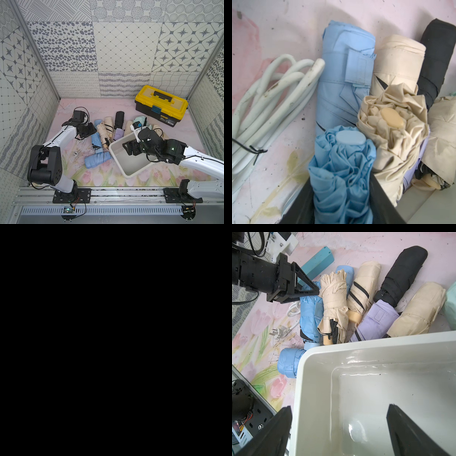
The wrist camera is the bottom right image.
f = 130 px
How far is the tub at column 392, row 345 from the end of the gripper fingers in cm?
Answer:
11.2 cm.
